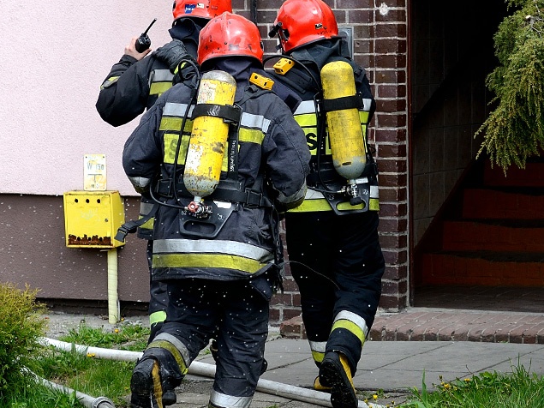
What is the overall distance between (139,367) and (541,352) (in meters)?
5.01

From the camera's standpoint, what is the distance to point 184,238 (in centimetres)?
1026

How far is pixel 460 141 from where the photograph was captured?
839 inches

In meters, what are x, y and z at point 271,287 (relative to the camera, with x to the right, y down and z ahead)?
(0.00, 0.39, 10.58)

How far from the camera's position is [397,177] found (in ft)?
52.4

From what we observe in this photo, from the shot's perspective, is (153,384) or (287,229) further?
(287,229)

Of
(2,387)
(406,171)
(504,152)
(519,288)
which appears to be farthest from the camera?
(519,288)

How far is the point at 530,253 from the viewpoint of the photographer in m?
20.2

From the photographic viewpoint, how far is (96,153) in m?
17.7

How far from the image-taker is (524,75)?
9.10 meters

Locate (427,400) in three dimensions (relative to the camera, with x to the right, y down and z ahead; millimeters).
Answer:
(750, 951, 10948)

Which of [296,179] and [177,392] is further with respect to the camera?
[177,392]

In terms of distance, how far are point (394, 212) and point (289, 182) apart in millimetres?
5664

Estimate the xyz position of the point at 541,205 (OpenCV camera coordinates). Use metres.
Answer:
(2.50, 0.01, 21.02)

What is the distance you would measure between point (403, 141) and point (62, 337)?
2.84m

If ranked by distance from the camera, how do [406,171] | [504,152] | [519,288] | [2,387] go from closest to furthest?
[504,152] < [2,387] < [406,171] < [519,288]

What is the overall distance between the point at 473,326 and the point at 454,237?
542 cm

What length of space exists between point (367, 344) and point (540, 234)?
17.4 ft

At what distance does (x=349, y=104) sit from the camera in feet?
37.9

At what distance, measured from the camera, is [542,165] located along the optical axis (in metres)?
21.9

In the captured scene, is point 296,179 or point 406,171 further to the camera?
point 406,171

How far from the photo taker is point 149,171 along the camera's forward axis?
10751 mm

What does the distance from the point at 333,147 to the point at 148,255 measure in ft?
4.47
